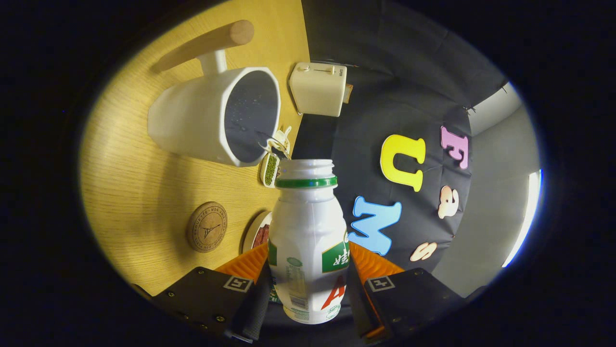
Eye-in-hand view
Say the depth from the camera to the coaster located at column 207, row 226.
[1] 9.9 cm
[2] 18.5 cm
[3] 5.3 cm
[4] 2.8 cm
2
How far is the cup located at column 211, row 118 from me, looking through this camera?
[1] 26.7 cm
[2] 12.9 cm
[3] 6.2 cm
3
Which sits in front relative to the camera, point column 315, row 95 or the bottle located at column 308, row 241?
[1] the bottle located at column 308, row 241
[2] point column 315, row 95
1
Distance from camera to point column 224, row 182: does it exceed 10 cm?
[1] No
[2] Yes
2
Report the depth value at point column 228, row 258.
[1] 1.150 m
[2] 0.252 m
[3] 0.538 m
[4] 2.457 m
2
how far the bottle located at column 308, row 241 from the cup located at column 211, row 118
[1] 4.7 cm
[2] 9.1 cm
2
